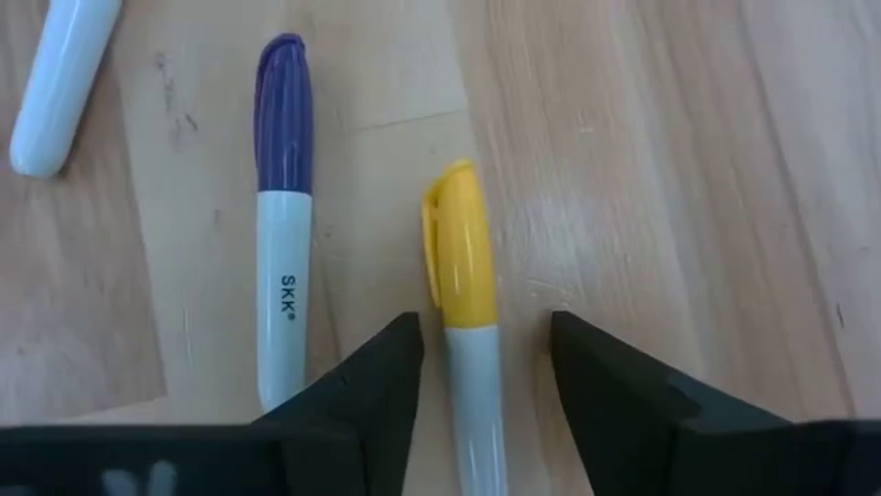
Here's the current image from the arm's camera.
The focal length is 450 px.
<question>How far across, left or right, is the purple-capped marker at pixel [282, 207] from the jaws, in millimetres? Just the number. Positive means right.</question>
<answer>-41</answer>
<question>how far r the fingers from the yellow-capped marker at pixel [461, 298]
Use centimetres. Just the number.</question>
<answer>2.3</answer>
